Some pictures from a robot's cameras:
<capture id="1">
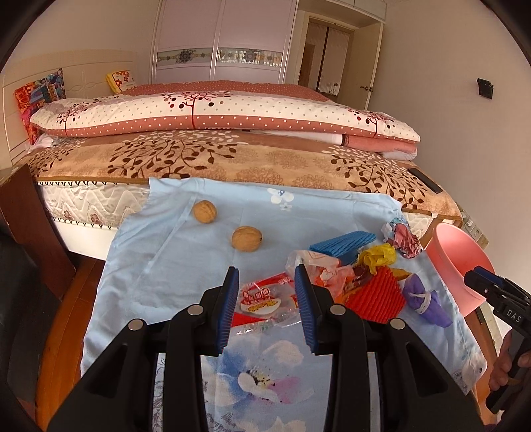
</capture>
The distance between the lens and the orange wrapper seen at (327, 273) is 20.8 centimeters.
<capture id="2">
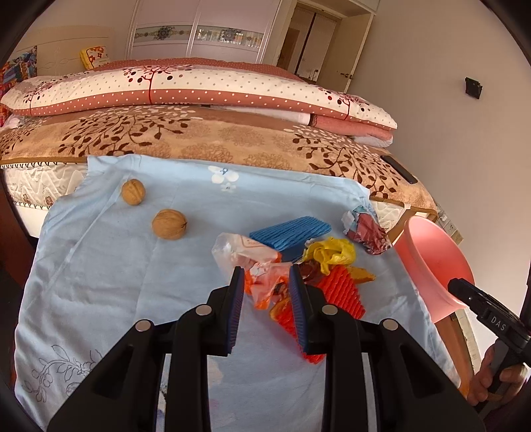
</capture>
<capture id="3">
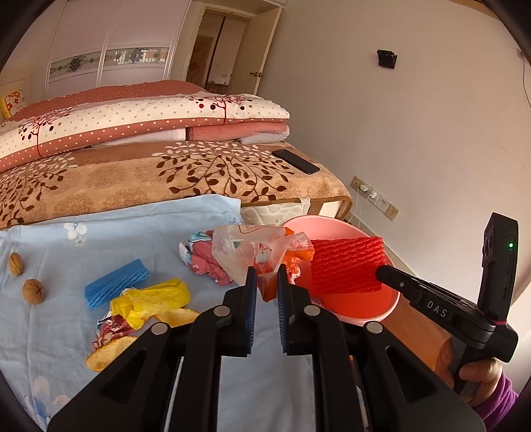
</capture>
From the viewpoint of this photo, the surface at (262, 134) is 68.0 centimeters away.
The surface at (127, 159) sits 40.3 centimeters from the camera.
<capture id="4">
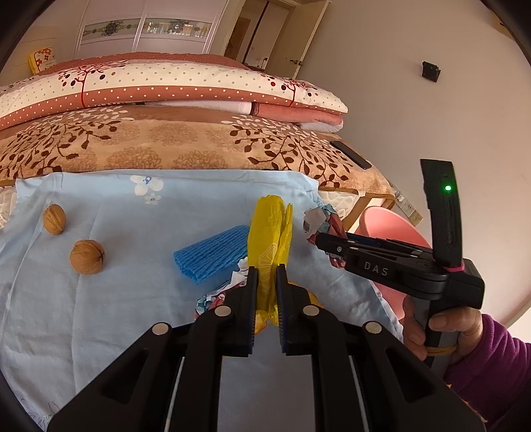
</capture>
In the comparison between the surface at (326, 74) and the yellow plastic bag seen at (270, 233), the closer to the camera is the yellow plastic bag seen at (270, 233).
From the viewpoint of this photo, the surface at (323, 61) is 173.1 centimeters away.
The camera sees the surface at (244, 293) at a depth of 9.3 centimeters.
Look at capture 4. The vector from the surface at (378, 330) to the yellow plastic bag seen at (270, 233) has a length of 9.2 centimeters.
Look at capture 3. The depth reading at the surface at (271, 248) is 12.4 centimeters.
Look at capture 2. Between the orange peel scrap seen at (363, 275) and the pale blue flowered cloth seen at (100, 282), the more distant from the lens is the orange peel scrap.
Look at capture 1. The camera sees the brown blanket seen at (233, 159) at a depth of 46.0 centimeters.
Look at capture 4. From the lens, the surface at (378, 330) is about 6.2 centimeters away.
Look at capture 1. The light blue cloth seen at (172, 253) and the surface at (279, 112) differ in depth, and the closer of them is the light blue cloth seen at (172, 253).
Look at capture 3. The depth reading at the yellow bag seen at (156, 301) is 16.6 centimeters.
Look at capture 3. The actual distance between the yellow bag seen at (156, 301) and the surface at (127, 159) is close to 40.2 centimeters.
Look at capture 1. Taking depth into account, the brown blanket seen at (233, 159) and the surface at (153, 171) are 18.7 centimeters apart.
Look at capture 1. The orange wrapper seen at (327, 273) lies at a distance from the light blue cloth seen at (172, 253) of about 18.9 centimeters.
